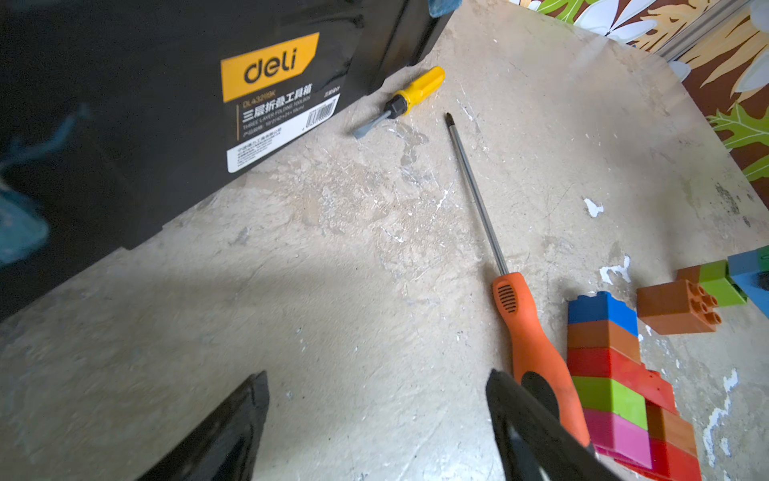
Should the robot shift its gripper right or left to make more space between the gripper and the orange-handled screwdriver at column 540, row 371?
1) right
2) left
2
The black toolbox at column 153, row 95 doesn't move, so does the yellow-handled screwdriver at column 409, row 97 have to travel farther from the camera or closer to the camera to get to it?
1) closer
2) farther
1
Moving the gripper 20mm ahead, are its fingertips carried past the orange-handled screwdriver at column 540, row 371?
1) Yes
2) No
2
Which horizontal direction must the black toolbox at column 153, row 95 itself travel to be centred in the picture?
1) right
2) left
1
